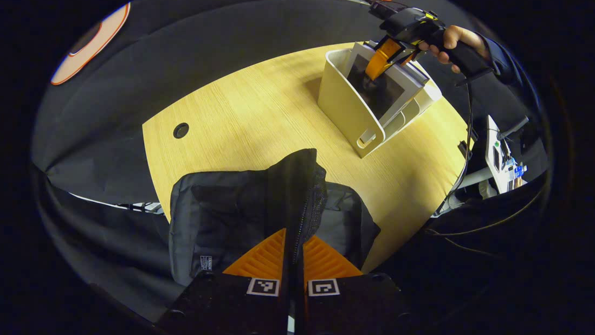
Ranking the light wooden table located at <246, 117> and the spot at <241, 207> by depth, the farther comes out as the light wooden table located at <246, 117>.
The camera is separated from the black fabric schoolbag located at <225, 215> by 322 mm.
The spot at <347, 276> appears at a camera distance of 75 mm.
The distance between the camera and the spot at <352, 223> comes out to 338 mm.
